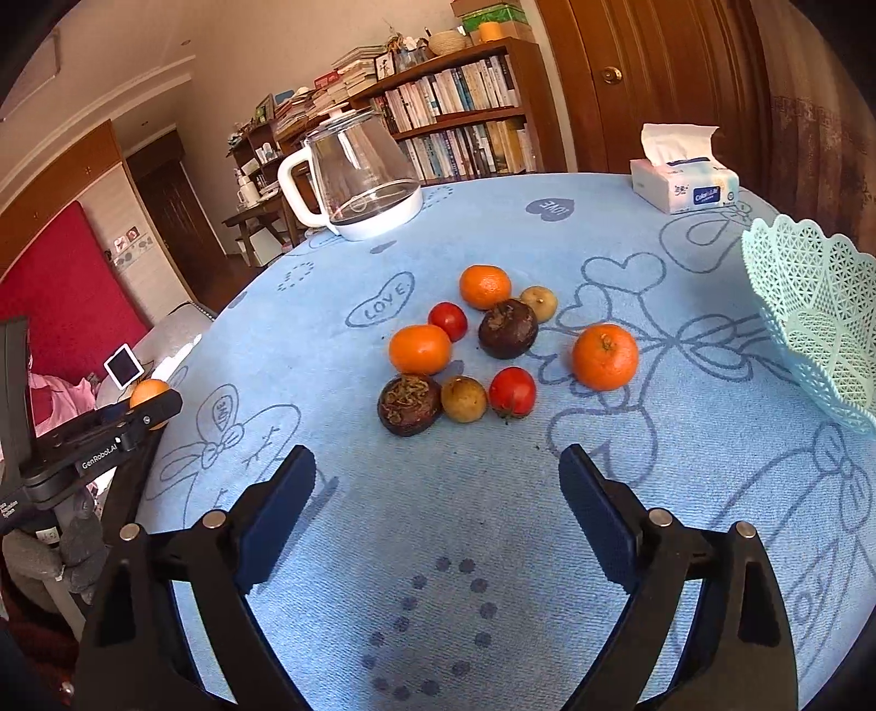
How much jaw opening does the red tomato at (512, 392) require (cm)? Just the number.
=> 2.6
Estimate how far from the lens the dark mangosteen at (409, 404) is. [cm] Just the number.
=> 19.0
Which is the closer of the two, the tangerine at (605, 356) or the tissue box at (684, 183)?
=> tangerine
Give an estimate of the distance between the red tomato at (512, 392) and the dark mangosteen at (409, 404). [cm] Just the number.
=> 5.8
